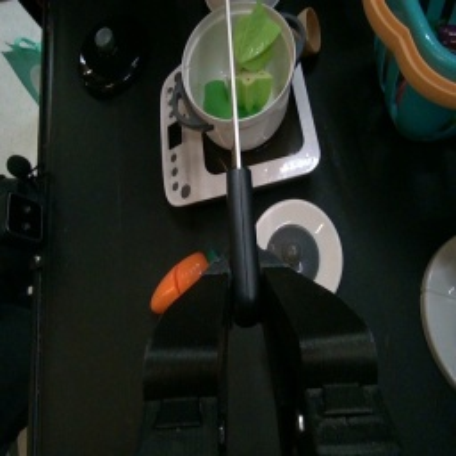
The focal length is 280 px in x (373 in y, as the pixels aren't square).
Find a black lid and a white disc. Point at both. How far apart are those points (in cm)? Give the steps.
Black lid: pixel (107, 65), depth: about 52.5 cm
White disc: pixel (298, 236), depth: about 36.7 cm
Gap in the image plane: about 39.9 cm
Depth gap = 52.5 - 36.7 = 15.8 cm
Total distance = sqrt(gap in the image plane^2 + depth gap^2) = sqrt(39.9^2 + 15.8^2) = 42.9 cm
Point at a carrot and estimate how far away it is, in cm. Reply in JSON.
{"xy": [182, 282], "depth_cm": 35.2}
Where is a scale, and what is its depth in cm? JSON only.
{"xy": [294, 157], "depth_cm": 37.2}
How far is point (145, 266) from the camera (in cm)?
41.2
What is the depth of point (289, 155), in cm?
37.4
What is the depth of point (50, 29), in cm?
63.1
